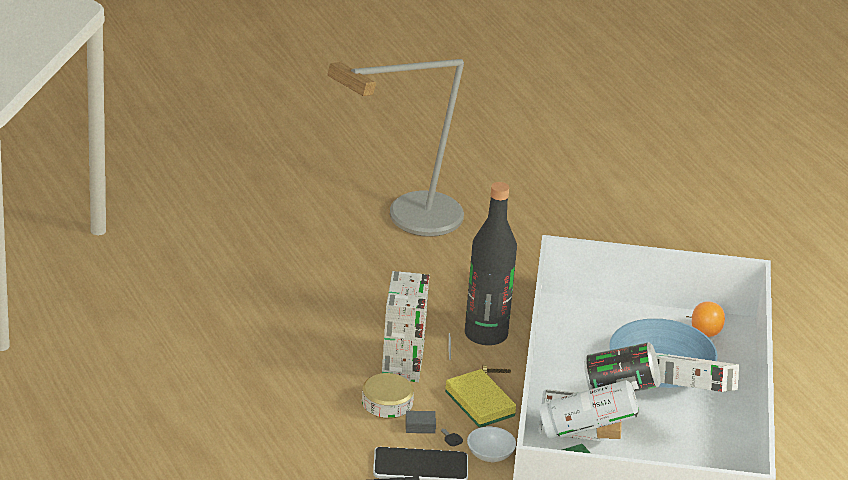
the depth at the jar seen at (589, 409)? 3.73 m
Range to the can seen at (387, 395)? 3.87 m
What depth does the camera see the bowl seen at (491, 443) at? 3.83 m
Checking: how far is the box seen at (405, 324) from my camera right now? 3.89 m
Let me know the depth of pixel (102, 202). 4.22 m
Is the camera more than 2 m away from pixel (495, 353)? yep
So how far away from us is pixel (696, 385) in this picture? 3.81 m
